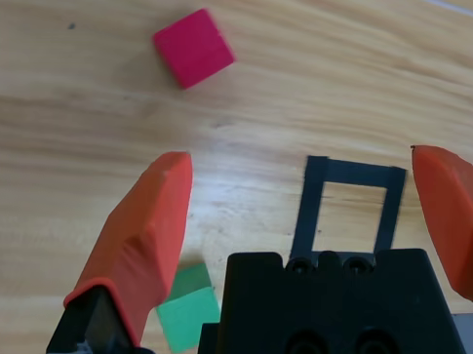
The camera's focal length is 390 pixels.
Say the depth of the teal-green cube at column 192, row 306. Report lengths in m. about 0.267 m
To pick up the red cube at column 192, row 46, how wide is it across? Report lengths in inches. about 1.6 in
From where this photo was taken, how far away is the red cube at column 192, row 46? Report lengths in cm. about 24.7 cm
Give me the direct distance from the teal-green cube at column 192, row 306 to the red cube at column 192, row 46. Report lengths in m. about 0.178 m
